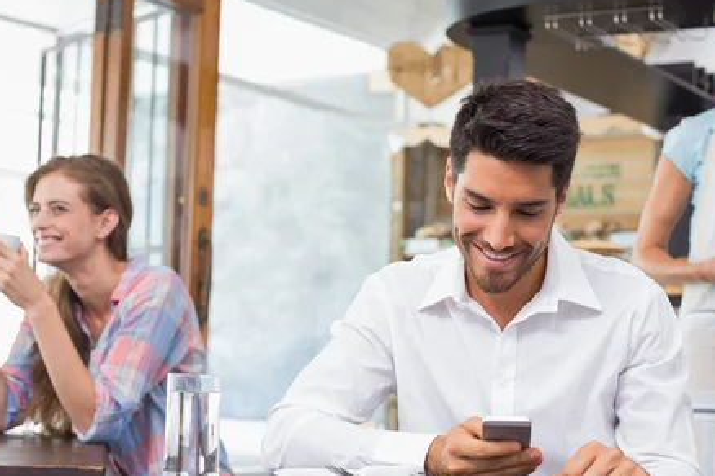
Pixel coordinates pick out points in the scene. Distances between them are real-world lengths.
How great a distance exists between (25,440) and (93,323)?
0.51 metres

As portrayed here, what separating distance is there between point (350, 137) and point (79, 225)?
672 centimetres

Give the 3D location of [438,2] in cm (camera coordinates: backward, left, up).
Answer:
(-959, -59, 173)

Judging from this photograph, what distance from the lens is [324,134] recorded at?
9.60 metres

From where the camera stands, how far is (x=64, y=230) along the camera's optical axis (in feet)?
9.92

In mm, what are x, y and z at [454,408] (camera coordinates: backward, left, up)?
(-2074, -155, -272)

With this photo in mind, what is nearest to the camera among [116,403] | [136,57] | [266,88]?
[116,403]

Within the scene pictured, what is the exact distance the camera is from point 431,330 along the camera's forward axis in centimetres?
210

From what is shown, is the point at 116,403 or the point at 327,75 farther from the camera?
the point at 327,75

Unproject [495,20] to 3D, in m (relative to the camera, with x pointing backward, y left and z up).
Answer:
(-4.00, -0.42, 0.67)

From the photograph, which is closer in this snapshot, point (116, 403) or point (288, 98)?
point (116, 403)

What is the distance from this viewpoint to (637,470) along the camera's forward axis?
168 cm

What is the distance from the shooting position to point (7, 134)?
4.42m

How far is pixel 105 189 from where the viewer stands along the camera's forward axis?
3.13 meters

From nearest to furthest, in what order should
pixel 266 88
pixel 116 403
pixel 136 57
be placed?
pixel 116 403 → pixel 136 57 → pixel 266 88

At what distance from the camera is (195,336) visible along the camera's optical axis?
9.86 ft

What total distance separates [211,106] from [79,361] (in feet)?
8.15

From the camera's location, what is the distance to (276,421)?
2044 millimetres

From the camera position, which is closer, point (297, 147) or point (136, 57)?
point (136, 57)

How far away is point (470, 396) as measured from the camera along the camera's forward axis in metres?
2.07

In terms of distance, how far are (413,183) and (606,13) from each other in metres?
4.93

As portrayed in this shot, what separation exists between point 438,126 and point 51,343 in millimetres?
6056

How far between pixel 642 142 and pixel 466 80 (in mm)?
1233
